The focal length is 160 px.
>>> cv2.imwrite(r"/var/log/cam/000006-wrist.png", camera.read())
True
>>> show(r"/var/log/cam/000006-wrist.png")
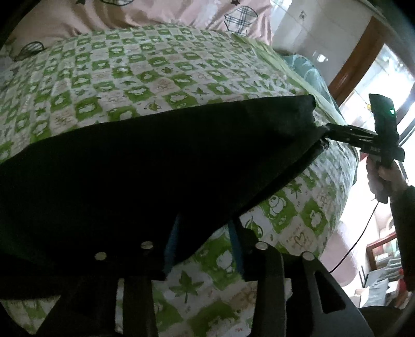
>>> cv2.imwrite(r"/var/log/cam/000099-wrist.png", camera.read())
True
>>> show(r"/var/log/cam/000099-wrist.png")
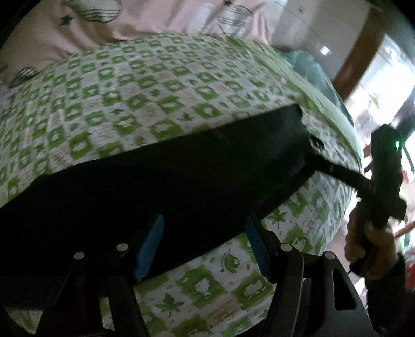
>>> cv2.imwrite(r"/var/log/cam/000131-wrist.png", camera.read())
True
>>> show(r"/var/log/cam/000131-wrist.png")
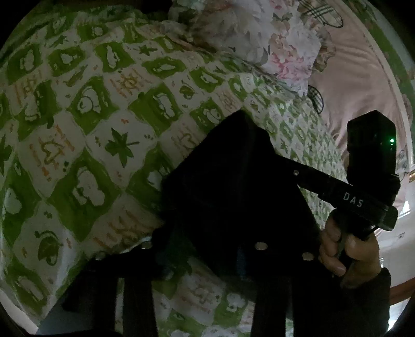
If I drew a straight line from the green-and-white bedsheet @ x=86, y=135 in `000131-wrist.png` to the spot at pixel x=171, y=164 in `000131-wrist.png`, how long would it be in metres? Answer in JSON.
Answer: {"result_m": 0.070}
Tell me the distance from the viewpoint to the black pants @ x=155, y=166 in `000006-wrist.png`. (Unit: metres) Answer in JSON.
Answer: {"result_m": 0.137}
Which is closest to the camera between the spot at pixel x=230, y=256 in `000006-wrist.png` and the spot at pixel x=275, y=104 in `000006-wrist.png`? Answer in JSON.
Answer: {"result": "spot at pixel x=230, y=256 in `000006-wrist.png`"}
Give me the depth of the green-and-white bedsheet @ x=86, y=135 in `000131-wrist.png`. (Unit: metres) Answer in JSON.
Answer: {"result_m": 0.083}
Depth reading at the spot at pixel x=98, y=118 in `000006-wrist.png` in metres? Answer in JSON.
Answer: {"result_m": 0.157}
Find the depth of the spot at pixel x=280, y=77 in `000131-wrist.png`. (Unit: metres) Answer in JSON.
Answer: {"result_m": 0.285}
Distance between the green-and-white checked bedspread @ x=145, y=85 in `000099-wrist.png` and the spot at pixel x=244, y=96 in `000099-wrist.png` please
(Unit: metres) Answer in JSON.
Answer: {"result_m": 0.198}
